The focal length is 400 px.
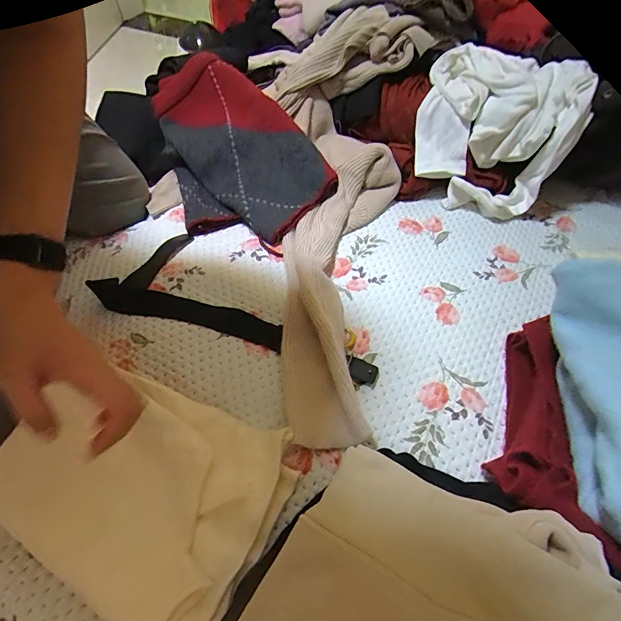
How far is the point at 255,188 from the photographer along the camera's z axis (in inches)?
25.39

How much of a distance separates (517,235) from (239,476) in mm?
572

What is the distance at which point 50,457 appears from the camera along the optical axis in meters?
0.37

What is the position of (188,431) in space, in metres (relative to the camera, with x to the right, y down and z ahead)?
(-0.124, 0.123, 0.403)

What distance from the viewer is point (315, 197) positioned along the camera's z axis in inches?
24.83

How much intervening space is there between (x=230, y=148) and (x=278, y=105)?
122 millimetres

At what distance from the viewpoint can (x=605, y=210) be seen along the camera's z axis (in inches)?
25.88

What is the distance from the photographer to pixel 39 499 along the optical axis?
13.93 inches

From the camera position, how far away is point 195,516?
37.1cm

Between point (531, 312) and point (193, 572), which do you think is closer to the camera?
point (193, 572)

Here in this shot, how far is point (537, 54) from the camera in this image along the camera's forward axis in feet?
2.36

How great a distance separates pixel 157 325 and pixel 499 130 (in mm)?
607

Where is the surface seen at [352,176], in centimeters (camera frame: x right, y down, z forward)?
(6.9, -22.0, 65.0)

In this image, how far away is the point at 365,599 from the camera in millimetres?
224

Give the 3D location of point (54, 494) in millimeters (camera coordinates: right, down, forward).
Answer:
(-231, 165, 356)

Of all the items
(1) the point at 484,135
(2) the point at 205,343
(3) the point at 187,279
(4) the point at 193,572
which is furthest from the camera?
(1) the point at 484,135

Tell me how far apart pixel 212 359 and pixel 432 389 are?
0.890 feet

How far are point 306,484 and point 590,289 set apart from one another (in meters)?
0.36

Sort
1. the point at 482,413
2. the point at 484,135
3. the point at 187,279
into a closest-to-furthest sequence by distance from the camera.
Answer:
the point at 482,413 < the point at 187,279 < the point at 484,135

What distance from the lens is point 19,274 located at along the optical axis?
33.0 centimetres

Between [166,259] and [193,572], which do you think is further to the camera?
[166,259]

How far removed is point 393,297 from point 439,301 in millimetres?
64

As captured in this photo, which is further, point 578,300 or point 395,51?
point 395,51
